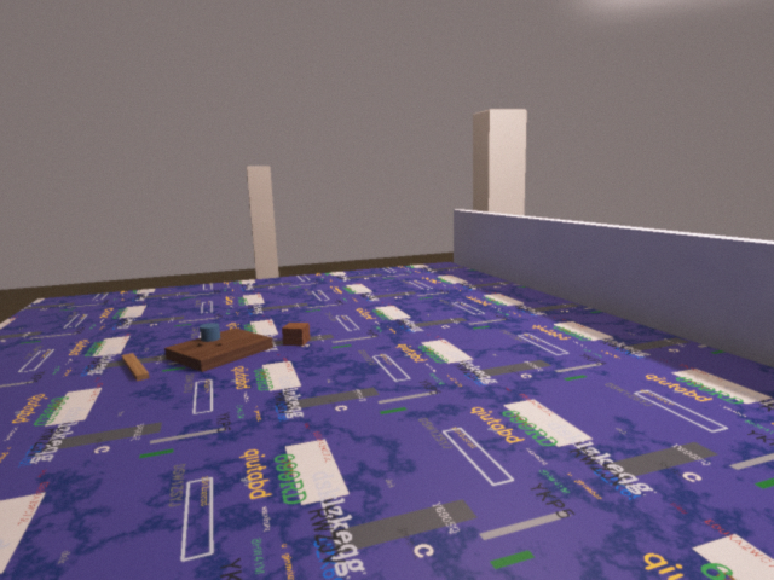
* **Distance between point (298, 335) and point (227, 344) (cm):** 9.4
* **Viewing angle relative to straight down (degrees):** 78
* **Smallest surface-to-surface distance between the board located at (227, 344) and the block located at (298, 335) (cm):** 1.5
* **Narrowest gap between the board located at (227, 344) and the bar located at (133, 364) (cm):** 3.3
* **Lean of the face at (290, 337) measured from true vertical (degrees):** 0
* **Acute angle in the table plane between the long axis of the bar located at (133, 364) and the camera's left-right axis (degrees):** 54
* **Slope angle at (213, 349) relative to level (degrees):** 3
